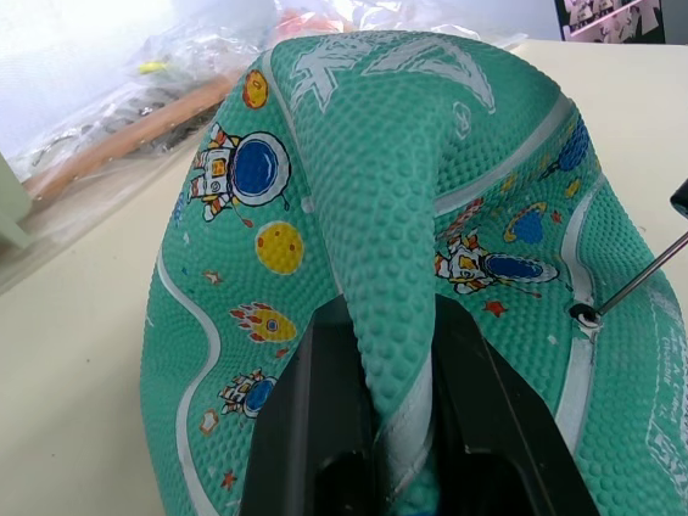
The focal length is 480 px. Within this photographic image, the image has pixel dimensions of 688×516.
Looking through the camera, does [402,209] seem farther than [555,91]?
No

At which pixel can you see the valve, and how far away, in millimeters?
[583, 314], 113 millimeters

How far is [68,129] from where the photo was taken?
463mm

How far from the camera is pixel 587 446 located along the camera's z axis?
90mm

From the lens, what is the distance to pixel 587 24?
84.5cm

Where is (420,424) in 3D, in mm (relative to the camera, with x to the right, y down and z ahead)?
(10, 21, 60)

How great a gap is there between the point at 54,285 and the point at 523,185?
0.30m

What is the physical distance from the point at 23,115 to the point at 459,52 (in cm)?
59.1

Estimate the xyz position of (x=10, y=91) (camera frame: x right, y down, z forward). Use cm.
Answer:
(-37.6, -18.7, 51.9)

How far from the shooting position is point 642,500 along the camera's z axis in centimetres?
8.5

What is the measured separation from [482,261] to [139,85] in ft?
1.70

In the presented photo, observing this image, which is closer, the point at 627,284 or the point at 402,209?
the point at 402,209

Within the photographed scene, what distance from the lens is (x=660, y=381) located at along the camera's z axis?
10.2 centimetres

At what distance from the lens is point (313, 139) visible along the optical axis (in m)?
0.08

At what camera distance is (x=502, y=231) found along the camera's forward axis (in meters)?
0.13

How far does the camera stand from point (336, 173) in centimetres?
7.4

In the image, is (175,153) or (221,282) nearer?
(221,282)

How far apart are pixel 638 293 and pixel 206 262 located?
0.371 ft
